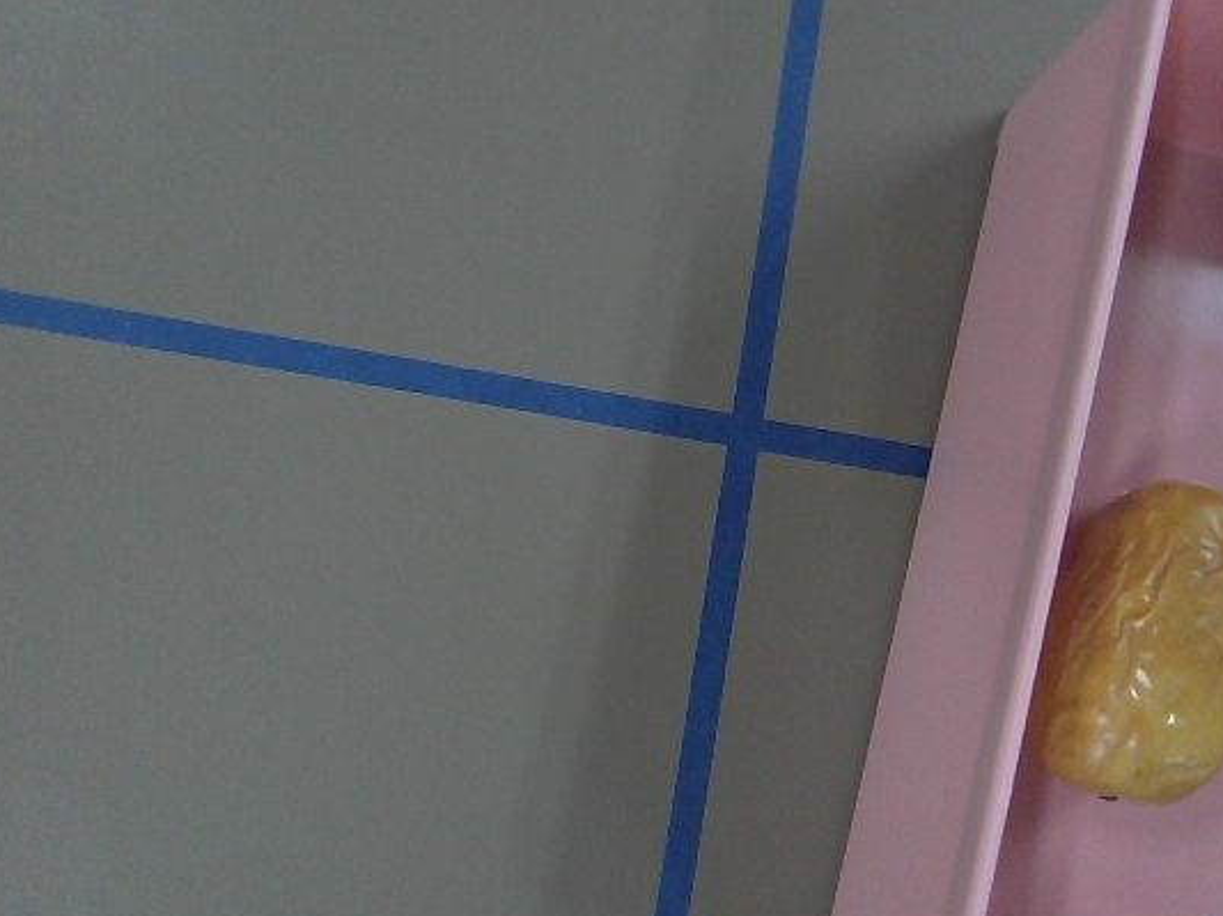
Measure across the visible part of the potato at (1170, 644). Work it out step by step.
Real span ~ 9.1 cm
Opposite edges: (1132, 799), (1210, 489)
Apparent span = sqrt((1210 - 1132)**2 + (799 - 489)**2) = 320 px
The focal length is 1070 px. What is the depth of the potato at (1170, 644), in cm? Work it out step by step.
Distance = focal length * real span / apparent span = 1070 * 9.1 / 320 = 30.4 cm
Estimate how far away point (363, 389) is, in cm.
31.9
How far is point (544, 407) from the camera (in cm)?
32.3
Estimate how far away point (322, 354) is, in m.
0.318
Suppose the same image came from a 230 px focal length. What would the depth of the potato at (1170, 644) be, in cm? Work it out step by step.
Distance = focal length * real span / apparent span = 230 * 9.1 / 320 = 6.5 cm
